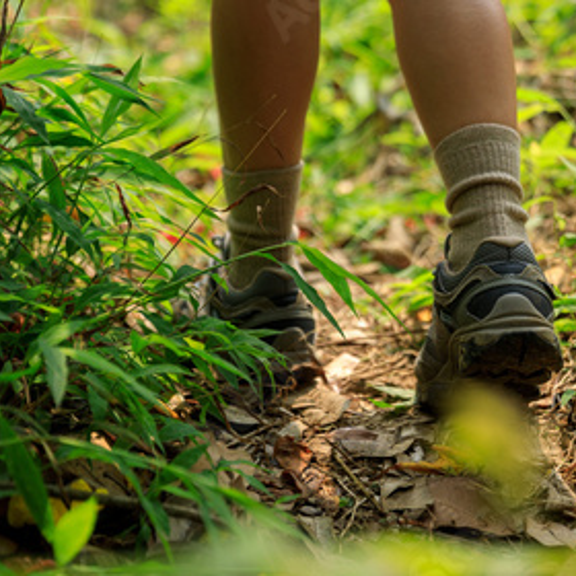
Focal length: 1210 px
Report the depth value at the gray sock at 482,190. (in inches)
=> Approximately 39.0 in.
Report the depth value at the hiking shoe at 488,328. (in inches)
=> Approximately 36.8 in.
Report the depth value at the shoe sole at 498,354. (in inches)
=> Approximately 36.8 in.
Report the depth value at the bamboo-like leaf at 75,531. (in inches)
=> Approximately 27.1 in.
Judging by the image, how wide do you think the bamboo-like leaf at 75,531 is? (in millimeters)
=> Approximately 20 mm.
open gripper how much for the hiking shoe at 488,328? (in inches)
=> Approximately 4.6 in.
